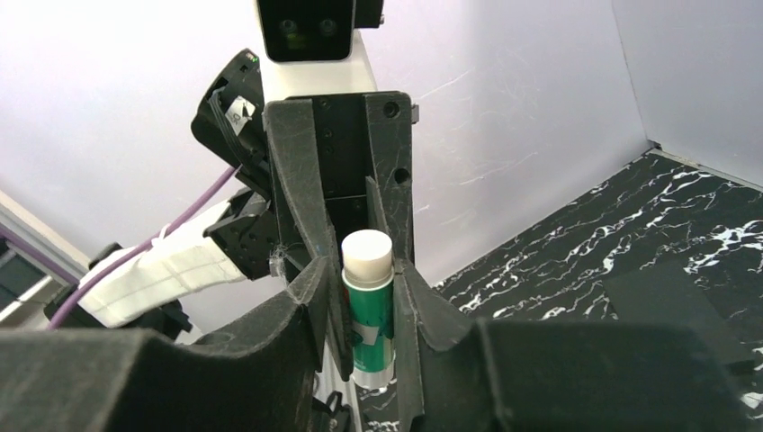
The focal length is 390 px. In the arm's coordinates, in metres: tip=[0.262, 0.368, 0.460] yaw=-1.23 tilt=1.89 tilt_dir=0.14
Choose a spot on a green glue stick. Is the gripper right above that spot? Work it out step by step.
Green glue stick: at (366, 245)
Going straight down, the gripper lands at: (361, 266)
Error right in the image ≈ 0.009 m
Error up in the image ≈ -0.007 m (as if seen from straight overhead; perspective puts the point's pixel above the landing spot)
Image right, in the arm's axes = (cos(yaw), sin(yaw)) = (cos(-1.23), sin(-1.23)) = (0.334, -0.942)
Image up, in the arm's axes = (-sin(yaw), cos(yaw)) = (0.942, 0.334)
Move = error right × image right + error up × image up = 0.009 × (0.334, -0.942) + (-0.007) × (0.942, 0.334) = (-0.004, -0.011) m
New position = tip + move = (0.262, 0.368) + (-0.004, -0.011) = (0.258, 0.357) m
Distance to move = √((-0.004)² + (-0.011)²) = 0.012 m
Lined up (within 0.02 m)? 0.012 < 0.02, so yes
